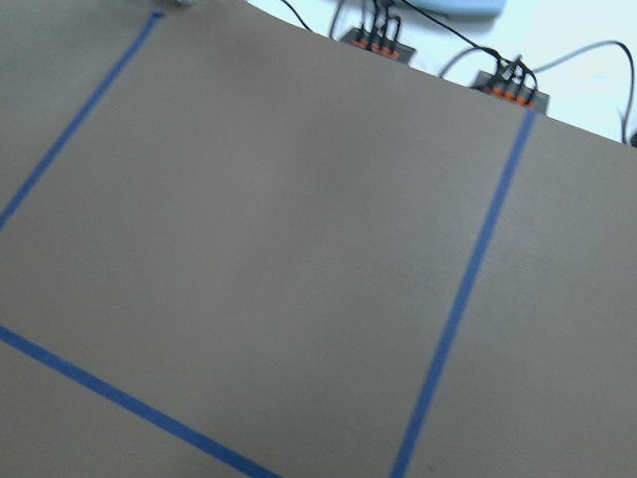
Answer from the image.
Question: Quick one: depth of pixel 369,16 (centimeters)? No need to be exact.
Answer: About 66 centimeters.

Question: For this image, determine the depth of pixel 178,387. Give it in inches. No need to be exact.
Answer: About 15 inches.

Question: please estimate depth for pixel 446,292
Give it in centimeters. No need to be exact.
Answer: About 41 centimeters.

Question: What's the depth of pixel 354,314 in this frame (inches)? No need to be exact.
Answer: About 16 inches.

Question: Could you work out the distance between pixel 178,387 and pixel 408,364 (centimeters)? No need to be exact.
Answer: About 18 centimeters.

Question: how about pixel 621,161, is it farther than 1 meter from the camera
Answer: No.

